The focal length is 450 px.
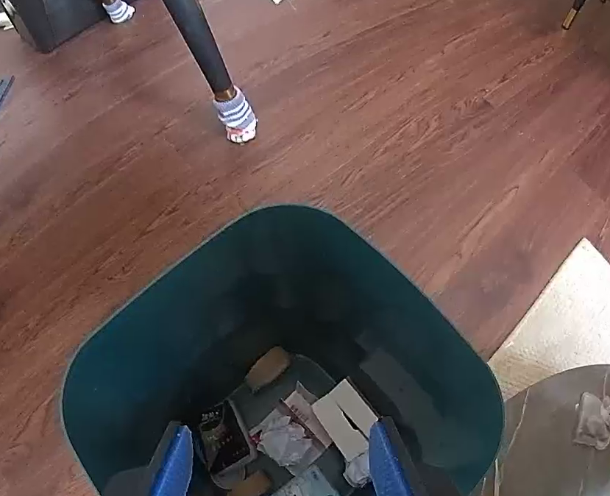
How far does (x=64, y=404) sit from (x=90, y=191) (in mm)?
507

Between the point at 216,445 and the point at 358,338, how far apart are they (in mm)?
201

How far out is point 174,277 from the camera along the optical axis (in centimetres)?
27.9

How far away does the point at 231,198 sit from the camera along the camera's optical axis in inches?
25.44

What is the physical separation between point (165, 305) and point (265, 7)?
33.30 inches

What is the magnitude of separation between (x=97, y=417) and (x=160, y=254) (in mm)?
357

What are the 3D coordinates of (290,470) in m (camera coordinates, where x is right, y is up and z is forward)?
(-0.014, -0.239, 0.447)

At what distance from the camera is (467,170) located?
679mm

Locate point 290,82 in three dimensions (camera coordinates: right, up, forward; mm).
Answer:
(-23, 298, 772)

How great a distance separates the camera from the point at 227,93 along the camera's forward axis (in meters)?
0.623

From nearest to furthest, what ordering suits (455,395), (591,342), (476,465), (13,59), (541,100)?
(476,465), (455,395), (591,342), (541,100), (13,59)

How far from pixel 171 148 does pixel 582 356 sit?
69.3 centimetres

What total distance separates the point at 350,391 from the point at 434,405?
146 mm

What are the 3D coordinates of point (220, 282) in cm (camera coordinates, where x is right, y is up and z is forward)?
(-6.1, -2.4, 32.3)

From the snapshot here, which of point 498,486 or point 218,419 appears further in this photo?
point 218,419

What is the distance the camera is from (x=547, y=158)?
2.302 feet

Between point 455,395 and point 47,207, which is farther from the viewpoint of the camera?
point 47,207

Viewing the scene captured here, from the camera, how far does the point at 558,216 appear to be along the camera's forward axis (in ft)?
2.107

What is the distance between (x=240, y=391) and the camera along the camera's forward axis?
49.6cm

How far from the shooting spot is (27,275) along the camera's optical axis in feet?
1.929

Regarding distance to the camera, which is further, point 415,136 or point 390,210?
point 415,136

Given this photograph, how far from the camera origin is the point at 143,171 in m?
0.675

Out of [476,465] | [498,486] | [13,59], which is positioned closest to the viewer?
[476,465]
